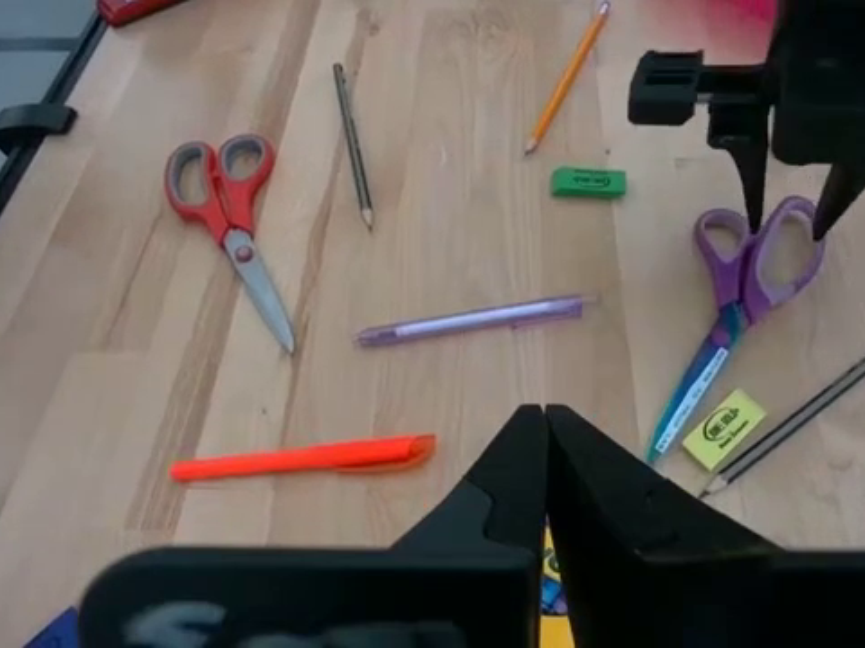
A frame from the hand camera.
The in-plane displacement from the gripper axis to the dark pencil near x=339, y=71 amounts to 0.124 m left and 0.084 m up.
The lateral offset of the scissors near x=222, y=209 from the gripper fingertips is 0.182 m left.
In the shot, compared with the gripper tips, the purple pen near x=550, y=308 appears higher.
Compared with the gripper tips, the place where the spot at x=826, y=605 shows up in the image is lower.
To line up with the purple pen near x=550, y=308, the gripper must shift right.
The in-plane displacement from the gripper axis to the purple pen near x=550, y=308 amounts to 0.028 m right and 0.053 m down.
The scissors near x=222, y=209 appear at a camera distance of 0.382 m.
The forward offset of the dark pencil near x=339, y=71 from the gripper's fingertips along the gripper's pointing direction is 0.402 m.
